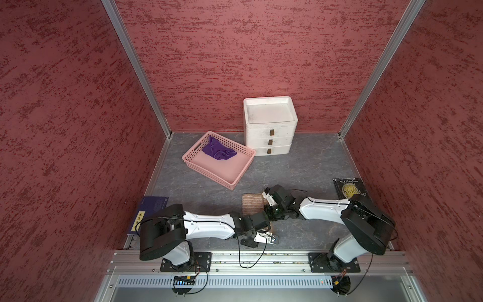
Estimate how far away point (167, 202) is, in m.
0.92
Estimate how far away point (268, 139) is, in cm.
100.3
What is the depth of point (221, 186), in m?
0.98
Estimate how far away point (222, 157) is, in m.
1.07
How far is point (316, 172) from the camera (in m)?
1.05
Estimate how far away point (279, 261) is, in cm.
77.1
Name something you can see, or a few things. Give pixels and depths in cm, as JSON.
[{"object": "purple dishcloth", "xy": [215, 149], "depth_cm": 110.0}, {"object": "pink plastic basket", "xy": [228, 172], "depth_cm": 103.9}, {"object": "white three-drawer organizer", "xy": [268, 134], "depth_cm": 97.7}]
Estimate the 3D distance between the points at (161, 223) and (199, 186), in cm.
50.4
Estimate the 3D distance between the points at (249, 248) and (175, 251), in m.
0.36
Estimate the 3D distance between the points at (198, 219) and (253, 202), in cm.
45.4
